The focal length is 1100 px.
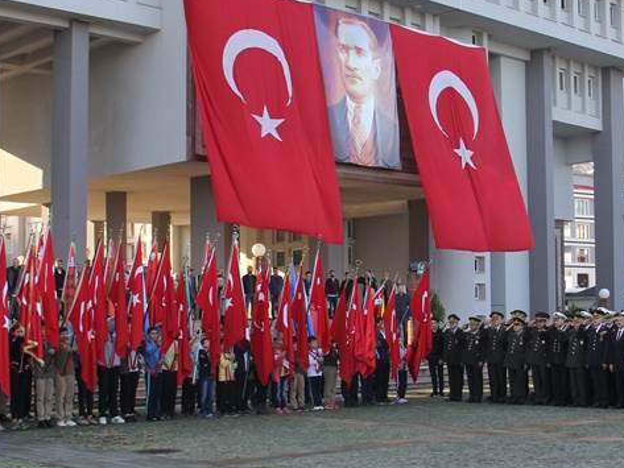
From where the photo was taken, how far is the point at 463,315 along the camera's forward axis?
40.1 m

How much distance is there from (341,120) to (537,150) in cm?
1360

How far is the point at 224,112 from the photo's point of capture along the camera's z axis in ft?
87.5

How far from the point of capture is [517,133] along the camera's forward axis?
4094cm

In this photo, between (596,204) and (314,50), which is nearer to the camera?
(314,50)

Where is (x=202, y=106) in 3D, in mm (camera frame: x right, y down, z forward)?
(-2589, -3030, 26640)

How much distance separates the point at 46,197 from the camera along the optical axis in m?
36.7

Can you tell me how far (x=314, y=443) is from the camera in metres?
15.0

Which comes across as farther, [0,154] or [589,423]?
[0,154]

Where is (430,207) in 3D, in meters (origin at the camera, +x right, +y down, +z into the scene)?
(3.29, -0.73, 30.53)

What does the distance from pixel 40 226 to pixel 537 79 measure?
26.0m

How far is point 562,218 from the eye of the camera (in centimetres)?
4515

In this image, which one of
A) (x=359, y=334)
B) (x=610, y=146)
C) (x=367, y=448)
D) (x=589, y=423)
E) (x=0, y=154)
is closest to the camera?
(x=367, y=448)

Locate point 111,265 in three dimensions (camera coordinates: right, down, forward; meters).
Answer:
(-3.36, 0.54, 18.74)

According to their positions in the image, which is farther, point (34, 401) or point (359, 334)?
point (359, 334)

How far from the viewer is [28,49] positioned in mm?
33600

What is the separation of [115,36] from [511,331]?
14721mm

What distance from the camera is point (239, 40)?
27716 millimetres

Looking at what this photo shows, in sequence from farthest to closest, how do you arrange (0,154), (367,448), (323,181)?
(0,154)
(323,181)
(367,448)

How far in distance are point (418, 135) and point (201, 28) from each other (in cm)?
731

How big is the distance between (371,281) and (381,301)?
136 cm

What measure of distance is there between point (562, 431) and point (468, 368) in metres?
7.69

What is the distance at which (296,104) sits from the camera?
28409 mm
